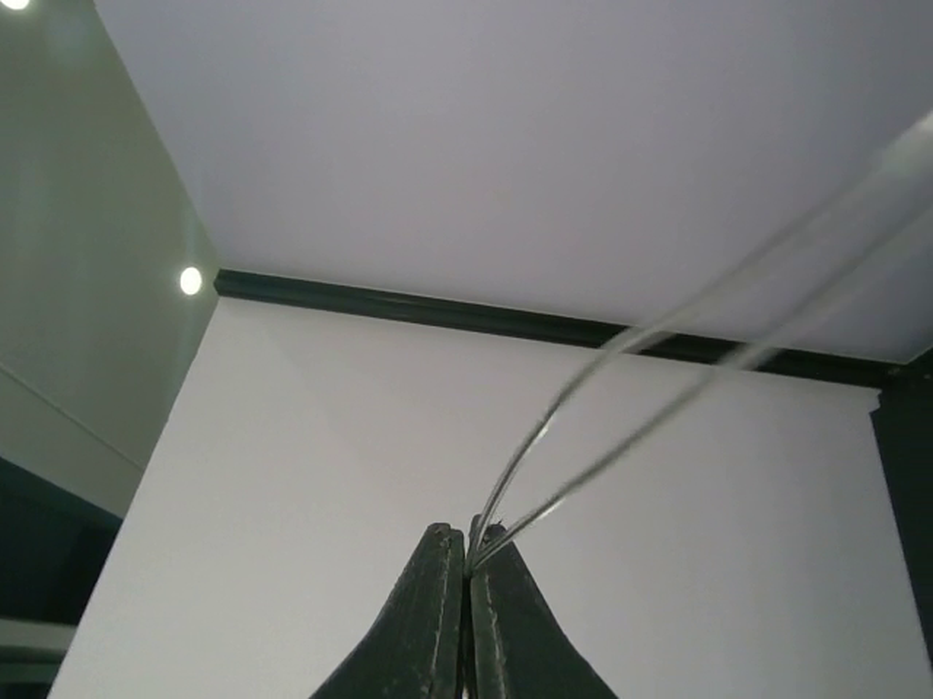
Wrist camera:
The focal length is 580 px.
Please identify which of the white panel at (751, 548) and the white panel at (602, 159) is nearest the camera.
white panel at (602, 159)
